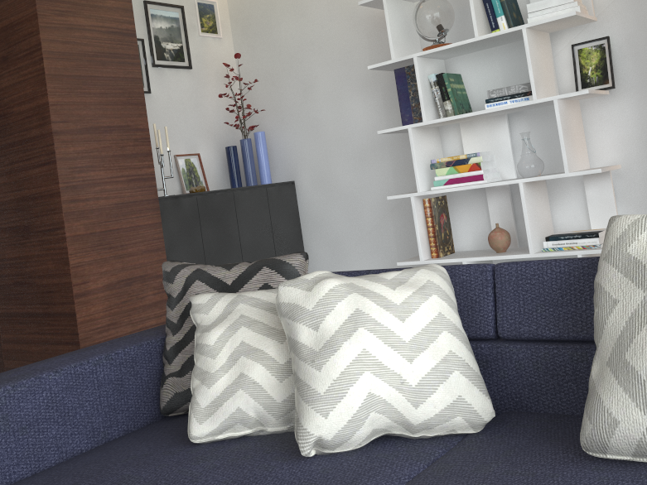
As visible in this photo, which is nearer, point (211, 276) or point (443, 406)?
point (443, 406)

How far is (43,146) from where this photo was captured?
11.2ft

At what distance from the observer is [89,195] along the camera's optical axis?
137 inches

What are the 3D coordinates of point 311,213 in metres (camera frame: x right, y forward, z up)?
(-0.08, 4.69, 0.18)

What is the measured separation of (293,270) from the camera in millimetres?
1948

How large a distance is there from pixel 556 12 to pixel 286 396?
2468mm

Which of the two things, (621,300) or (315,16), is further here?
(315,16)

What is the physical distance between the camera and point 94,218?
3.50m

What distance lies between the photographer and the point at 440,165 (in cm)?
375

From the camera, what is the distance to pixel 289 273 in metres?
1.94

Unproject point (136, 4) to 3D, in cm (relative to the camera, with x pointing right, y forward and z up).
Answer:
(-113, 428, 143)

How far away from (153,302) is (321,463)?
246 centimetres

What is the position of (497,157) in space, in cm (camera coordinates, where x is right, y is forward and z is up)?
(91, 381, 45)

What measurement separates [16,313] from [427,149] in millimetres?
2261

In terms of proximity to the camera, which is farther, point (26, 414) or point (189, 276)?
point (189, 276)

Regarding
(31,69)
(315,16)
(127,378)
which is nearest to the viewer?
(127,378)

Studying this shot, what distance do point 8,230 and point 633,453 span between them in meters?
3.25

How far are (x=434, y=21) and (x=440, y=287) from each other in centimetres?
236

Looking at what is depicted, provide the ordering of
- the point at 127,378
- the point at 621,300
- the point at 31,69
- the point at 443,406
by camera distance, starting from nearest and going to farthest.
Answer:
the point at 621,300
the point at 443,406
the point at 127,378
the point at 31,69

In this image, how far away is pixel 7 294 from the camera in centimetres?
376

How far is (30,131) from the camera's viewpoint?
11.3ft

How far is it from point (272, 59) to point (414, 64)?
1308 millimetres

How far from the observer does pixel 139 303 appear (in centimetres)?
368
